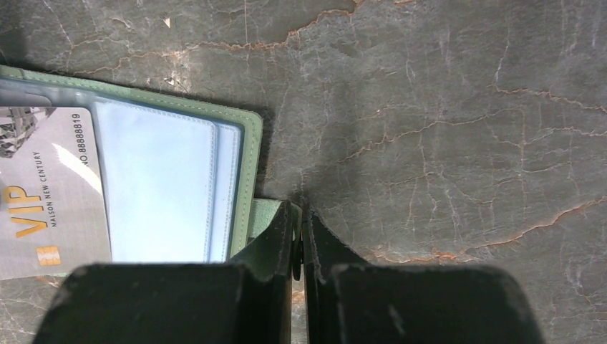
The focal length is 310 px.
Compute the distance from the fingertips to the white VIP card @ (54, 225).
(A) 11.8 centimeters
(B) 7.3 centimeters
A
